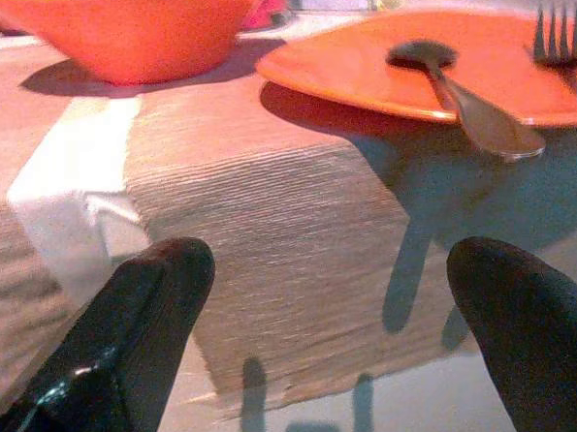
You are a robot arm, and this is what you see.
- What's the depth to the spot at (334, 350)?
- Roughly 22.8cm.
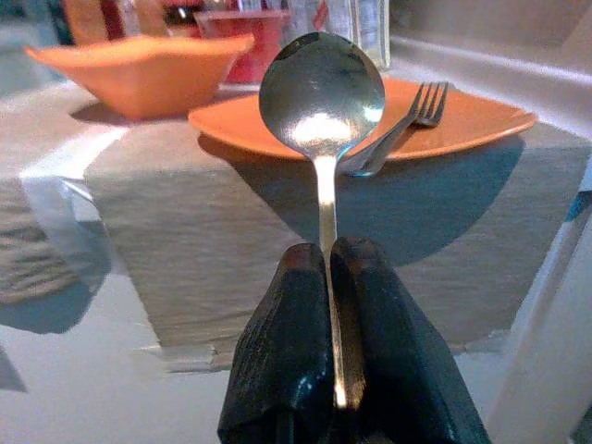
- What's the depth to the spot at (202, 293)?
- Roughly 29.3cm.
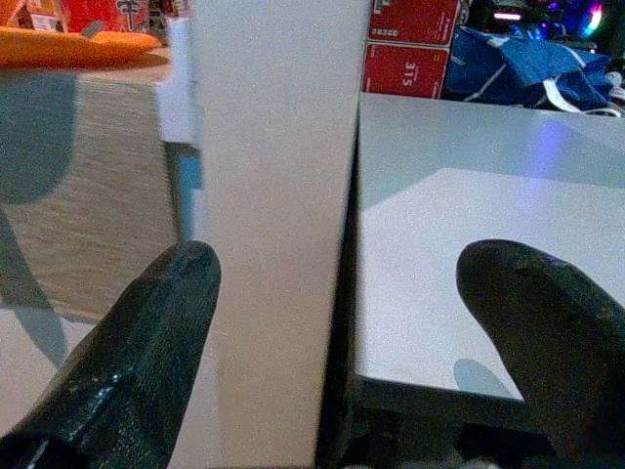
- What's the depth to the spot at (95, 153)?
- Roughly 26.0cm.
